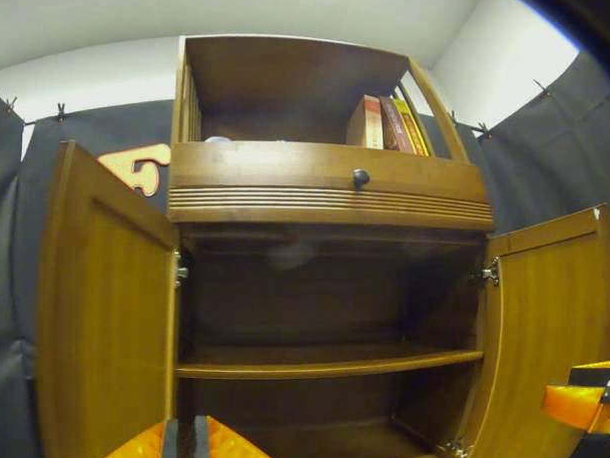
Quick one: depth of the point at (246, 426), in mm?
671 millimetres
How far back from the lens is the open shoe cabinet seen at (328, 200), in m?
0.483 metres
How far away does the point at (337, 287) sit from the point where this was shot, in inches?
32.1 inches
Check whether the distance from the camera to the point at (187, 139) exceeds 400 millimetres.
yes
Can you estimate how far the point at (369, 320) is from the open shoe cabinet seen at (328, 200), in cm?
47.3 centimetres
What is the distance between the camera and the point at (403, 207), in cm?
51.1 centimetres
